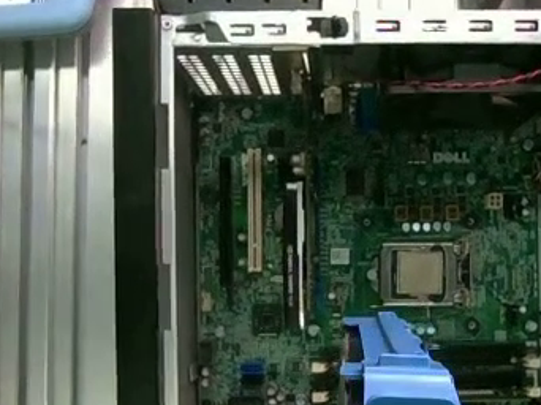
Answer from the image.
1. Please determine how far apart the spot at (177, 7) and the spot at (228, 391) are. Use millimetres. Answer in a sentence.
The 3D distance between the spot at (177, 7) and the spot at (228, 391) comes to 252 mm.
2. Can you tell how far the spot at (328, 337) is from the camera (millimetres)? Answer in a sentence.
The depth of the spot at (328, 337) is 437 mm.
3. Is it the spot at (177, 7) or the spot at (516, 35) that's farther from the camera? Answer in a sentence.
Between the spot at (516, 35) and the spot at (177, 7), the one that lies farther from the camera is the spot at (177, 7).
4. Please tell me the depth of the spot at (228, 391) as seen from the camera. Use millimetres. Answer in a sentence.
The spot at (228, 391) has a depth from the camera of 439 mm.
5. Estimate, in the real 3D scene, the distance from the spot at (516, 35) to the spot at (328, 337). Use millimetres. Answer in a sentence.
The direct distance between the spot at (516, 35) and the spot at (328, 337) works out to 240 mm.
